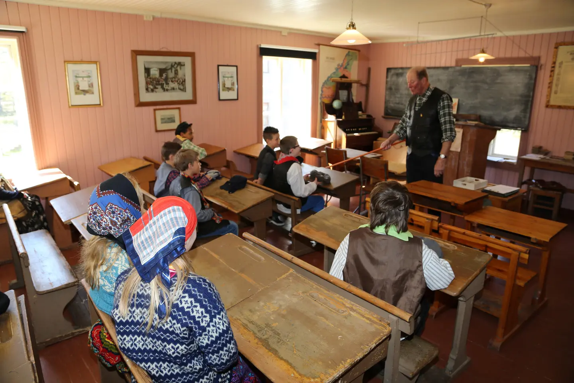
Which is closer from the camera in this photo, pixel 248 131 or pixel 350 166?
pixel 350 166

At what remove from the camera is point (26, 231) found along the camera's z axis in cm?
379

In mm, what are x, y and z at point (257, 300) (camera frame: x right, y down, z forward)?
(-124, 457, 1628)

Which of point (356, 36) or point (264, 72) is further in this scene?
point (264, 72)

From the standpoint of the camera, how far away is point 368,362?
1.40m

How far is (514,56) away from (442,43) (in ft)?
4.22

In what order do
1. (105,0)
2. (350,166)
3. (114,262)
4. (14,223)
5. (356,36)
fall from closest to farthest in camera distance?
(114,262), (14,223), (356,36), (105,0), (350,166)

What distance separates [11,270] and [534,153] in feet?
22.2

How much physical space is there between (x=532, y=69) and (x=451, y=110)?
10.7 feet

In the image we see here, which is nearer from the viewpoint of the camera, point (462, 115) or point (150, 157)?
point (150, 157)

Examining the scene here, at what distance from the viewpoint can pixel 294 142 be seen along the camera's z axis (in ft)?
12.2

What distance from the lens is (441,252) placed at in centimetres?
193

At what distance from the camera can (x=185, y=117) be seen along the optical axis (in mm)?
5641

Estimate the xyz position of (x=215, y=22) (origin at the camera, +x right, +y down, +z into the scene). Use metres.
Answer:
(-1.04, -2.44, 5.60)

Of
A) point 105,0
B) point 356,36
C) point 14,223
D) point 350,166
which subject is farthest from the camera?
point 350,166

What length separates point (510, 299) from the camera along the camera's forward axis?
100 inches

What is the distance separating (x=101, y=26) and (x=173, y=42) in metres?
0.93

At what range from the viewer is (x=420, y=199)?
340 centimetres

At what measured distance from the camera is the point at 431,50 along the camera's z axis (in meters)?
7.08

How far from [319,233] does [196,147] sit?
117 inches

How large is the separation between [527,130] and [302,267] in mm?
5609

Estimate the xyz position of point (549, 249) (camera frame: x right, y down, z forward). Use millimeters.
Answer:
(1834, 407, 2711)

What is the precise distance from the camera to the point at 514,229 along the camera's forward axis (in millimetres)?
2676
